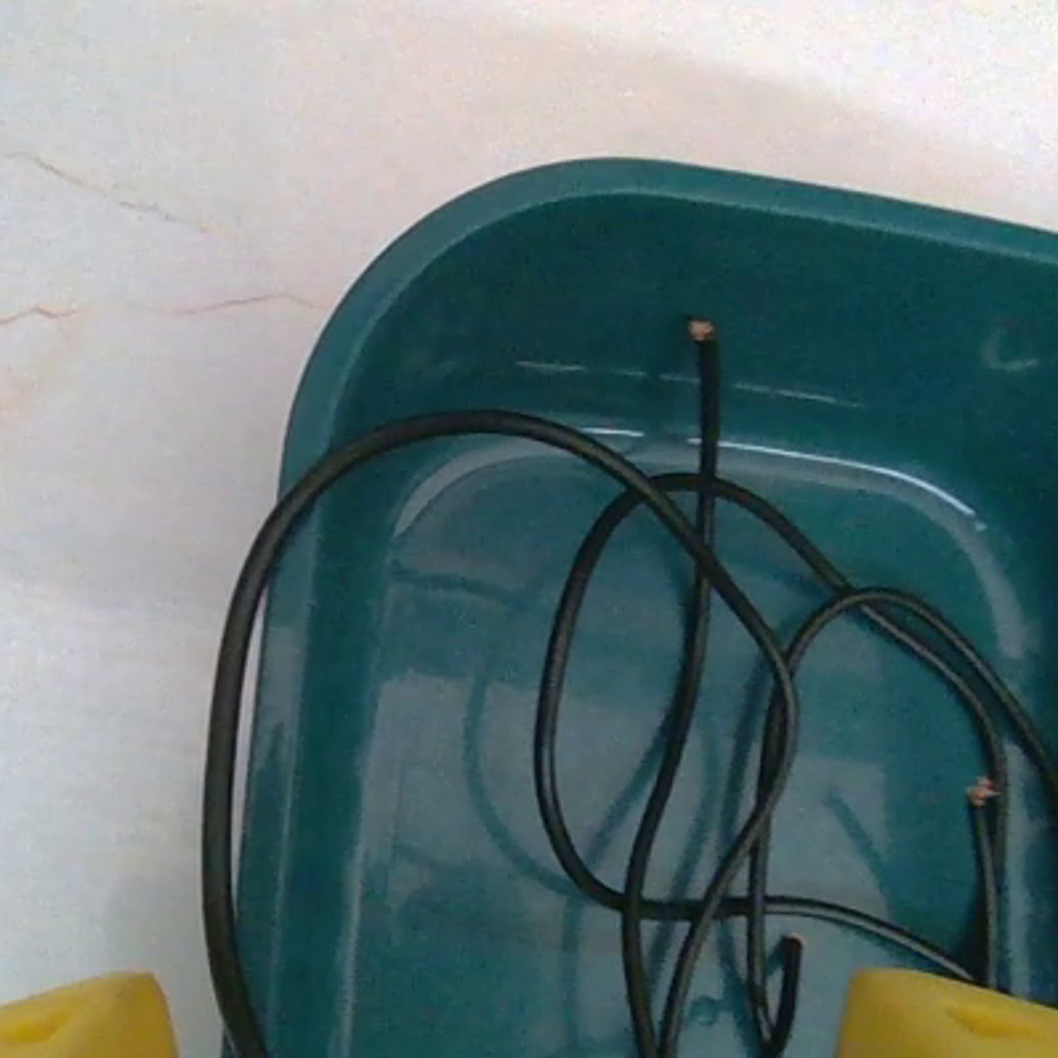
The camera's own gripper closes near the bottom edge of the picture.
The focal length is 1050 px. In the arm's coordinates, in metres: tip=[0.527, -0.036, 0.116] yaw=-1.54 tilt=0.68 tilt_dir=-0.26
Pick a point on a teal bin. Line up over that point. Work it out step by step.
Teal bin: pixel (1014, 423)
Where the gripper would land: (388, 944)
Error right in the picture ≈ 0.105 m
Error up in the picture ≈ 0.088 m
Picture right, in the arm's axes = (cos(yaw), sin(yaw)) = (cos(-1.54), sin(-1.54)) = (0.031, -1.000)
Picture up, in the arm's axes = (-sin(yaw), cos(yaw)) = (1.000, 0.031)
Move = error right × picture right + error up × picture up = 0.105 × (0.031, -1.000) + 0.088 × (1.000, 0.031) = (0.091, -0.102) m
New position = tip + move = (0.527, -0.036) + (0.091, -0.102) = (0.618, -0.138) m
Distance to move = √(0.091² + (-0.102)²) = 0.137 m
Lined up already (within 0.02 m)? 0.137 ≥ 0.02, so no
